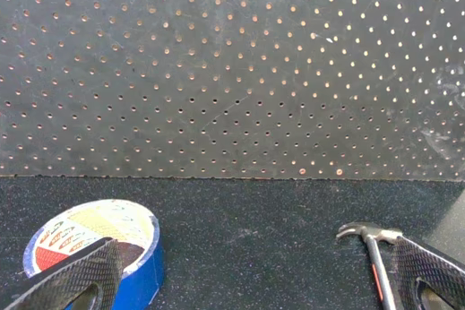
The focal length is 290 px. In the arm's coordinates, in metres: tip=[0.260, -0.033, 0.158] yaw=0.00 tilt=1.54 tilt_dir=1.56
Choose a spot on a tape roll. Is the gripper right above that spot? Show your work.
Tape roll: at (114, 219)
Where the gripper would land: below the picture
Offset right in the picture ≈ -0.117 m
Offset up in the picture ≈ 0.120 m
Picture right, in the arm's axes = (cos(yaw), sin(yaw)) = (cos(0.00), sin(0.00)) = (1.000, 0.000)
Picture up, in the arm's axes = (-sin(yaw), cos(yaw)) = (0.000, 1.000)
Move = offset right * picture right + offset up * picture up = -0.117 * (1.000, 0.000) + 0.120 * (0.000, 1.000) = (-0.117, 0.120) m
Target = tip + move = (0.260, -0.033) + (-0.117, 0.120) = (0.143, 0.087) m
Distance to move = sqrt((-0.117)^2 + 0.120^2) = 0.168 m
Lined up (within 0.02 m)? 0.168 >= 0.02, so no
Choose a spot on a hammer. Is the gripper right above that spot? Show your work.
Hammer: at (373, 234)
Where the gripper would land: below the picture
Offset right in the picture ≈ 0.133 m
Offset up in the picture ≈ 0.151 m
Picture right, in the arm's axes = (cos(yaw), sin(yaw)) = (cos(0.00), sin(0.00)) = (1.000, 0.000)
Picture up, in the arm's axes = (-sin(yaw), cos(yaw)) = (0.000, 1.000)
Move = offset right * picture right + offset up * picture up = 0.133 * (1.000, 0.000) + 0.151 * (0.000, 1.000) = (0.133, 0.151) m
Target = tip + move = (0.260, -0.033) + (0.133, 0.151) = (0.393, 0.118) m
Distance to move = sqrt(0.133^2 + 0.151^2) = 0.201 m
Lined up (within 0.02 m)? 0.201 >= 0.02, so no
